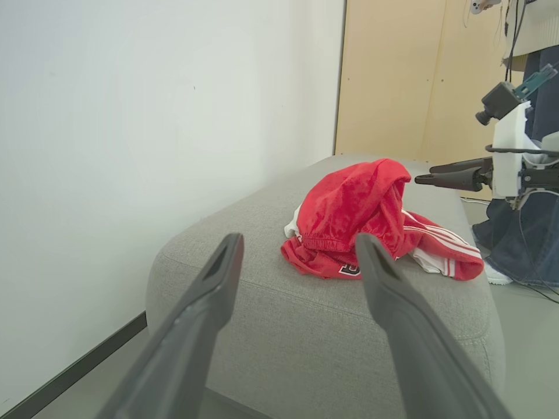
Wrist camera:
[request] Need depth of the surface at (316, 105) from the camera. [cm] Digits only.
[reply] 156.0
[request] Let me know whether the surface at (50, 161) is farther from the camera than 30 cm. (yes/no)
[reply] yes
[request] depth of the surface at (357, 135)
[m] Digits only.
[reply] 1.863
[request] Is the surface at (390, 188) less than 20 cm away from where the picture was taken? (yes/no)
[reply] no
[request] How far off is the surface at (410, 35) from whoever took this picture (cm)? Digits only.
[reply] 156.5
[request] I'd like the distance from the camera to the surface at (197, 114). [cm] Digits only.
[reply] 78.3
